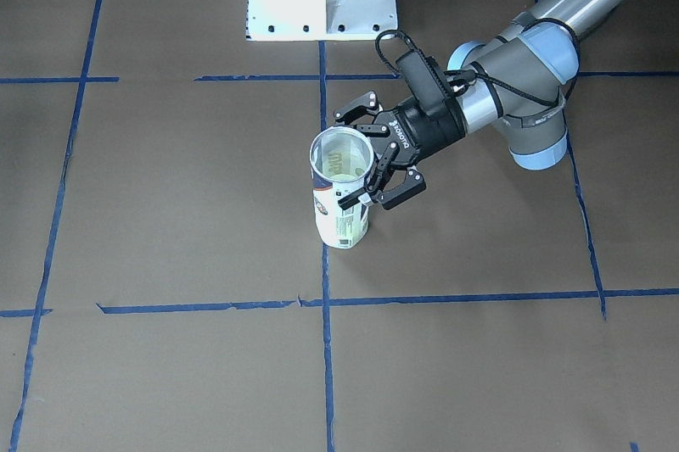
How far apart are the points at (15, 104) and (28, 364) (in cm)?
43.1
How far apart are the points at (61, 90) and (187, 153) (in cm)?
24.6
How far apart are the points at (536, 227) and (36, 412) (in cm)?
74.2
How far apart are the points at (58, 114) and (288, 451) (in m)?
0.65
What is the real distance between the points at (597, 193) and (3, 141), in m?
0.94
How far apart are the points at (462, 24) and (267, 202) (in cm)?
49.5
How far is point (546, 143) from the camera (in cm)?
76.1
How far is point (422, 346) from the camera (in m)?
0.81
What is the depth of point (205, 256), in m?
0.85
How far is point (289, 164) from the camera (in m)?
0.92
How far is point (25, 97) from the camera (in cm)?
95.6
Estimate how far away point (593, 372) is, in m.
0.81
